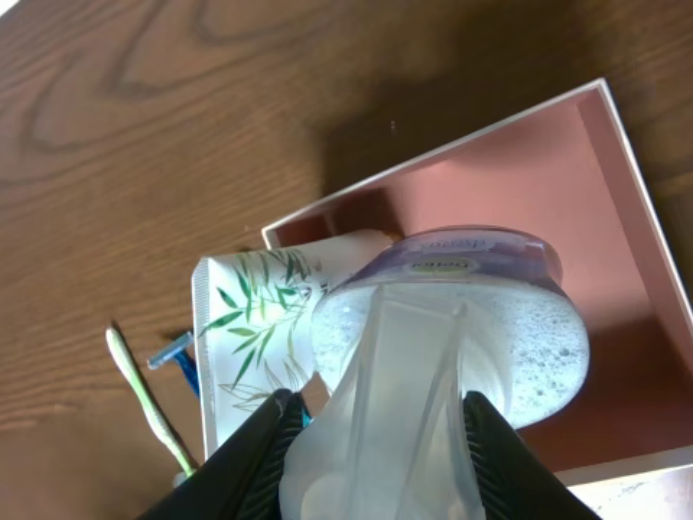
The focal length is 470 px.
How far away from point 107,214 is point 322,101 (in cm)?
22.4

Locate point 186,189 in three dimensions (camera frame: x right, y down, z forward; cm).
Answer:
(-13.0, -5.8, 39.1)

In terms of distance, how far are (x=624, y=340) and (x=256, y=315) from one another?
25.3 centimetres

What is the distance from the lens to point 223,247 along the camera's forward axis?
39.0 centimetres

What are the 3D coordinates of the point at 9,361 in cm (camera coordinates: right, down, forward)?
(-35.0, 10.6, 50.6)

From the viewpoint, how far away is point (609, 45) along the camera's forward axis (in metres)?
0.27

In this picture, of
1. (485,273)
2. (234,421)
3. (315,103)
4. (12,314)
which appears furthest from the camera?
(12,314)

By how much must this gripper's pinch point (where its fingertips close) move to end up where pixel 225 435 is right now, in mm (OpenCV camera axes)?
(-47, 26, 69)

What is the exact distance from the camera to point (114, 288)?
0.44 meters

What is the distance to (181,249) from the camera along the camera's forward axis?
1.327 ft

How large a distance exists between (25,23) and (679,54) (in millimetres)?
500

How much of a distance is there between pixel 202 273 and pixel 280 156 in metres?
0.23

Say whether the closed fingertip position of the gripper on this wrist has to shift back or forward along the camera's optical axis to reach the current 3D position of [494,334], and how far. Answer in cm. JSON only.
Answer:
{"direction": "forward", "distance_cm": 1.9}

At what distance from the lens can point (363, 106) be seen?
0.33 meters

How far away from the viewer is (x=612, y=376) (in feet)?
1.00

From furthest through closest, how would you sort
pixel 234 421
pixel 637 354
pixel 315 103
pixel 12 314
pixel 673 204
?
1. pixel 12 314
2. pixel 315 103
3. pixel 637 354
4. pixel 673 204
5. pixel 234 421

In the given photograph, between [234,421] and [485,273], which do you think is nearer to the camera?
[485,273]

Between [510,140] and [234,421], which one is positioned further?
[510,140]

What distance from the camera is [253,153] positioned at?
0.36 m

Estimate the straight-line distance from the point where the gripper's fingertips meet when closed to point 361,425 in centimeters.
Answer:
1.4

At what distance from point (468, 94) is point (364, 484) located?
0.28m

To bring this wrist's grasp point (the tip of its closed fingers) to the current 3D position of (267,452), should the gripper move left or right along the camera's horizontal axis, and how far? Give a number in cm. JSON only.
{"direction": "left", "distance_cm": 1.8}

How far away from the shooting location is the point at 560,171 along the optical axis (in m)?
0.29

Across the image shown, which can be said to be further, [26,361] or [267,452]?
[26,361]

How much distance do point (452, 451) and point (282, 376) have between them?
0.397 feet

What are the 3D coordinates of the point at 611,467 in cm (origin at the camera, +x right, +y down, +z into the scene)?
(14.2, 11.1, 24.2)

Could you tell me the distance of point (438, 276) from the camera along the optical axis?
116mm
